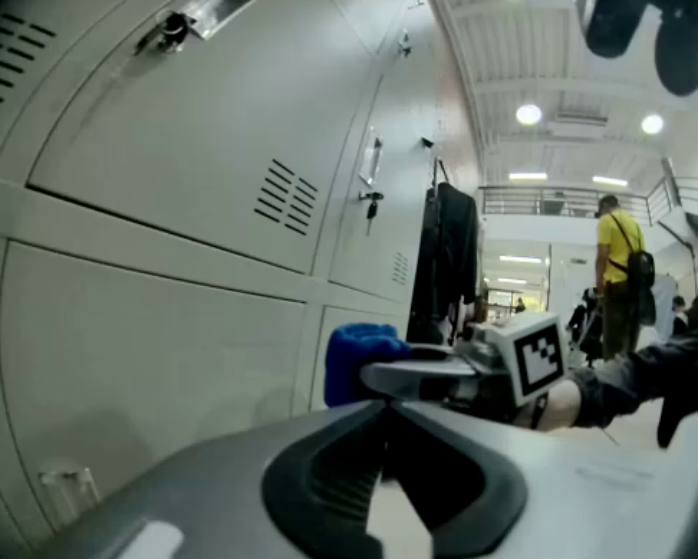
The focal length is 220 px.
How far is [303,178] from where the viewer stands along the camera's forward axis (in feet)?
0.785

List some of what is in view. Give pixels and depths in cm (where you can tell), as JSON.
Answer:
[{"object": "dark garment", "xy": [450, 260], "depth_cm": 98.8}, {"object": "cloth", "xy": [352, 361], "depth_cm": 17.1}, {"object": "yellow shirt", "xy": [619, 260]}]

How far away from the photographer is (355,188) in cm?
31.3

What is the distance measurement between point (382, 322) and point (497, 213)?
4068 mm

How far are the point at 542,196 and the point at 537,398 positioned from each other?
4.665m

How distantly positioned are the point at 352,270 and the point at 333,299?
55mm

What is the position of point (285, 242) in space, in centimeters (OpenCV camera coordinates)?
(-6.7, -3.9, 22.8)

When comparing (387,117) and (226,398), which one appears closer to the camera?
(226,398)

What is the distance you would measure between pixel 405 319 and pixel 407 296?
0.182 feet

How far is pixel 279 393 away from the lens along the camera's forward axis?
0.224 meters

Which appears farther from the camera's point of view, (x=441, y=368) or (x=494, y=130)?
(x=494, y=130)

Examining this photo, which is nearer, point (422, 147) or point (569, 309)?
point (422, 147)

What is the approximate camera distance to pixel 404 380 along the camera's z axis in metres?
0.162

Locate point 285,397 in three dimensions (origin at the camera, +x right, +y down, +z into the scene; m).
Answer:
(-0.078, 0.134, 0.229)

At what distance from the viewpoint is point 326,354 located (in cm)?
18.1

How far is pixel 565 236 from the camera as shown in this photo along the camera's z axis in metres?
2.581

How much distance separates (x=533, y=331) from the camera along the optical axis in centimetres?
13.8

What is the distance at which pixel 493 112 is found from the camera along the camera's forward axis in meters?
3.011
